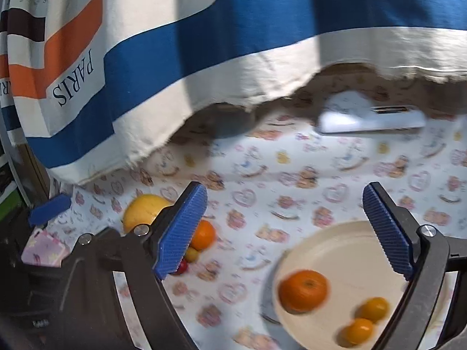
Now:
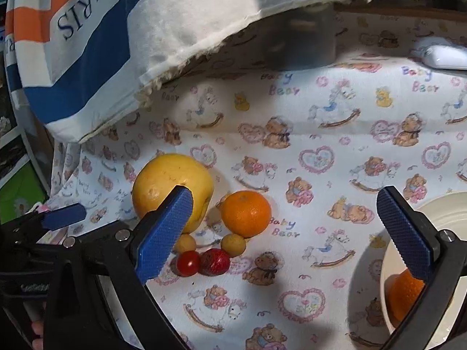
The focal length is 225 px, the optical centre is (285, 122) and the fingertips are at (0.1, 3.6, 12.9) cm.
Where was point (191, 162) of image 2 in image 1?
[161, 200]
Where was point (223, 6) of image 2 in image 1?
[166, 115]
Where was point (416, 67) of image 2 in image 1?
[309, 133]
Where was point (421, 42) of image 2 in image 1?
[331, 100]
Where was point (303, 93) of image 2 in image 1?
[227, 156]
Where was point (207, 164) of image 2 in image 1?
[172, 199]
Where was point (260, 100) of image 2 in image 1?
[201, 160]
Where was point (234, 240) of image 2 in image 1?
[190, 251]
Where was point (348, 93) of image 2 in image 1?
[256, 155]
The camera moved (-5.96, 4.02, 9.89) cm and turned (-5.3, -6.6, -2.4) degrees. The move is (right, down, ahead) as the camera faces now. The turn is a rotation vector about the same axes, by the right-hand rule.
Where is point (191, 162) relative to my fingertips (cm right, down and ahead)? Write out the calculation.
Same point in image 1: (161, 200)
Lens distortion: too large to triangulate
Depth by eye: about 20.8 cm
Right of the camera: about -9.4 cm
Down from the camera: about 4.0 cm
From the fingertips = (right, down, depth) - fingertips = (-9.4, 4.0, 20.8) - (0.1, 3.6, 12.9) = (-9.5, 0.4, 7.9) cm
Would closing now pinch that exact spot? no
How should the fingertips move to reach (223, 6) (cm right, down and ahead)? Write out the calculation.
Same point in image 1: (166, 115)
Lens distortion: too large to triangulate
Depth by eye: about 12.0 cm
Right of the camera: about -3.8 cm
Down from the camera: about -7.1 cm
From the fingertips = (right, down, depth) - fingertips = (-3.8, -7.1, 12.0) - (0.1, 3.6, 12.9) = (-3.9, -10.7, -0.9) cm
Would closing now pinch that exact spot? no
